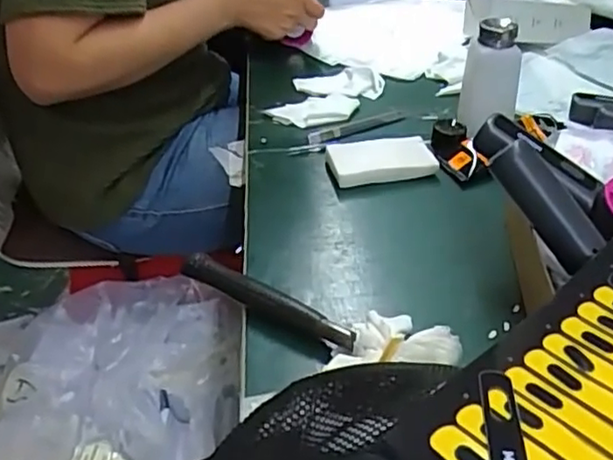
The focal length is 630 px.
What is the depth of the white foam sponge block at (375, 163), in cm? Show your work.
Edge pixels: (328, 168), (435, 156)
Physical size ≈ 10.8 cm
Size in the image = √((435 - 328)² + (168 - 156)²) = 108 px
Depth = focal length × physical size / size in the image = 630 × 10.8 / 108 = 63.0 cm
